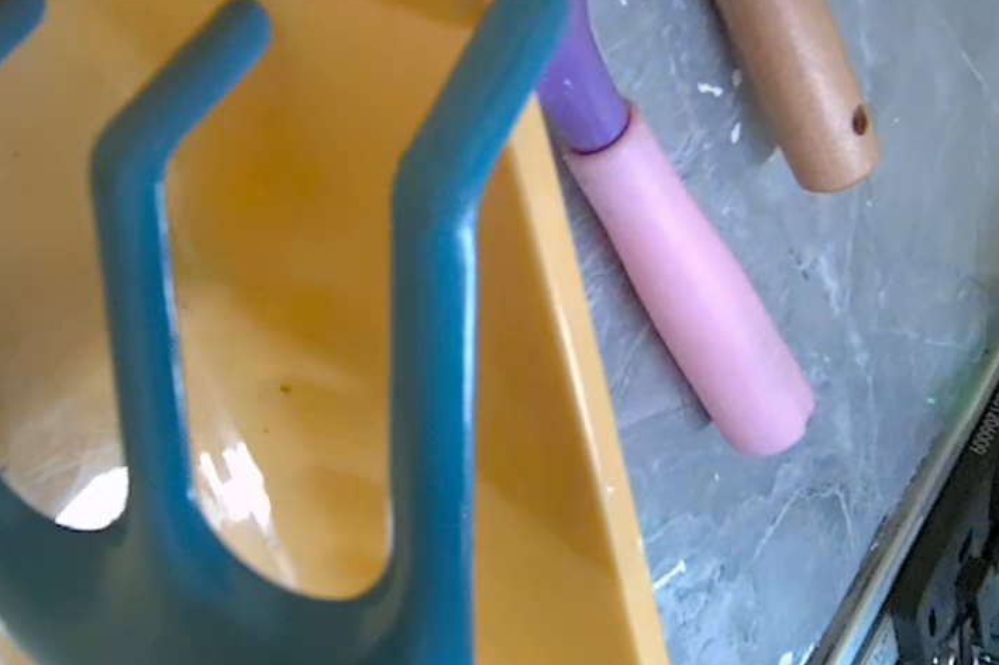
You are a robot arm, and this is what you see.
### Edge to edge, how wide is the handle near (x=712, y=319)? Roughly is fine. Write numbers in words.
two centimetres

### From where this photo was taken, how far away is the handle near (x=712, y=319)? Roughly is fine. Write numbers in words.
twenty-one centimetres

